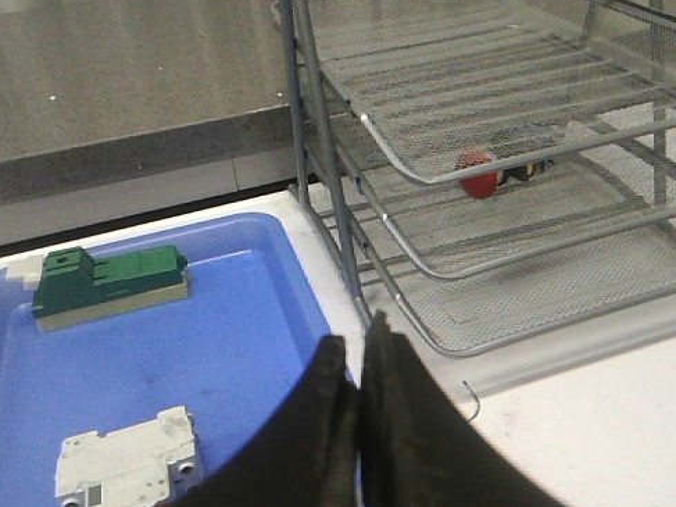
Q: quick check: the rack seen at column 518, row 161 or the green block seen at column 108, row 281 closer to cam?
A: the rack
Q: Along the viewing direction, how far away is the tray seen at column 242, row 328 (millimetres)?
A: around 541 mm
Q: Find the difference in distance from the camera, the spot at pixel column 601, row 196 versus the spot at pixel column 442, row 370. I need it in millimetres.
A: around 144 mm
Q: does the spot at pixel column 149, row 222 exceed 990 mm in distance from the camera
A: no
